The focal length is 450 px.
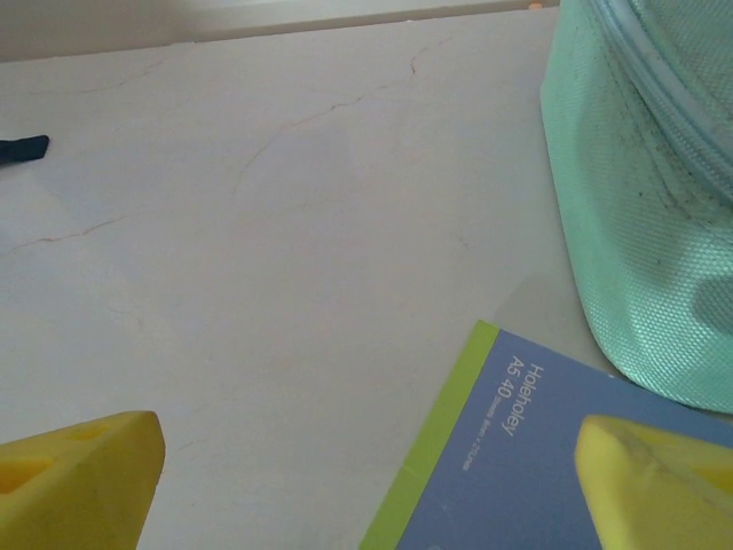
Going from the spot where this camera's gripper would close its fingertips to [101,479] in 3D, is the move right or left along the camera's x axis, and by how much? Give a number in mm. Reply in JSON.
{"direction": "left", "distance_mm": 46}

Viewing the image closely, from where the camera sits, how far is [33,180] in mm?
287

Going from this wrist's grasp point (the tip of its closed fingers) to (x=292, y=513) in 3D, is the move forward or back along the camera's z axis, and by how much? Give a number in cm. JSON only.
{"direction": "forward", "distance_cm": 5.4}

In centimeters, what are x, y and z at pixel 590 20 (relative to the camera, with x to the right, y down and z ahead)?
(9.5, -10.5, 18.4)

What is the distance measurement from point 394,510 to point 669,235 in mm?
117

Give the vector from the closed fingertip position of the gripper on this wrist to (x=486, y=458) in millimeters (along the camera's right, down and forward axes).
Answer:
(40, 29, 57)

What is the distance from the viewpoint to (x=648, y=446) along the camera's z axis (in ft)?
0.25

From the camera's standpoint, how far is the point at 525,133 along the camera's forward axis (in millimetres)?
258

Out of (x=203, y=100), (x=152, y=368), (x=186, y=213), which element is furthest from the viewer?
(x=203, y=100)

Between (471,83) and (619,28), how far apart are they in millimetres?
149

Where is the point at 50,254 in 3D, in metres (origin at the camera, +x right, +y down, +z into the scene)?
(-0.169, -0.010, 0.241)

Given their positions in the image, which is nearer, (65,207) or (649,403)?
(649,403)

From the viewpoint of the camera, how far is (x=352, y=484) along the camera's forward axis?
0.15 m

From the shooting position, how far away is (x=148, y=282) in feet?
0.72

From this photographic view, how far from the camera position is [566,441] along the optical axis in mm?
151

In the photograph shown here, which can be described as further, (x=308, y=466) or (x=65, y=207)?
(x=65, y=207)

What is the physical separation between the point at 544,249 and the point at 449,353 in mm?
70

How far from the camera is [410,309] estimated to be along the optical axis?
19.3 centimetres

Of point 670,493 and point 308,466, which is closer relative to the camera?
point 670,493

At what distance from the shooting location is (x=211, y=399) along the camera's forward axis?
177mm

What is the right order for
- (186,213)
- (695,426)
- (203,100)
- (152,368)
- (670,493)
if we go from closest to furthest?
1. (670,493)
2. (695,426)
3. (152,368)
4. (186,213)
5. (203,100)

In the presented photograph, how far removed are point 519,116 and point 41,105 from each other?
0.36 m

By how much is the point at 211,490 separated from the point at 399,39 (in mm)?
334

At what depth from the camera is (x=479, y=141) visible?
258 mm

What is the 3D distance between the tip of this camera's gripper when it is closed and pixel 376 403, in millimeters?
76

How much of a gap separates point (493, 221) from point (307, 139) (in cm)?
12.9

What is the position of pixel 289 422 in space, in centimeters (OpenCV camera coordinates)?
(-2.8, 5.6, 16.8)
